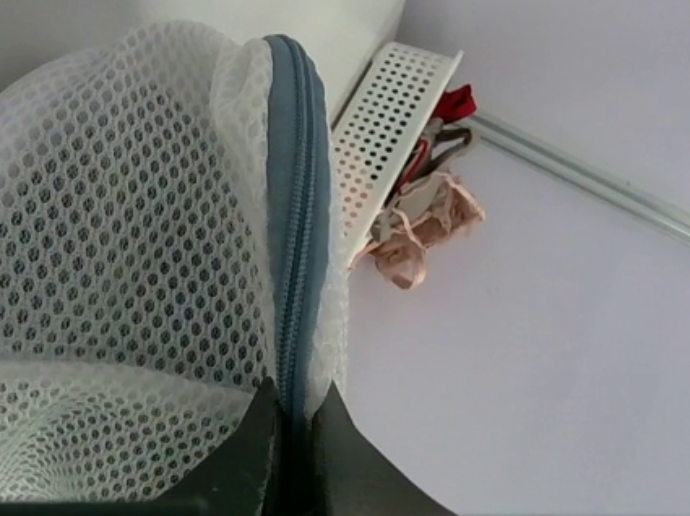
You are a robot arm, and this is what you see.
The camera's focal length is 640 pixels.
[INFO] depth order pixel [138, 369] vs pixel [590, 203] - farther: pixel [590, 203]
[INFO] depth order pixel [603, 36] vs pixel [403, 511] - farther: pixel [603, 36]
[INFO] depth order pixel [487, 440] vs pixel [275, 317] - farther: pixel [487, 440]
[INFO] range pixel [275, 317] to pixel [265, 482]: 4.2 cm
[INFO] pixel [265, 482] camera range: 8.3 cm
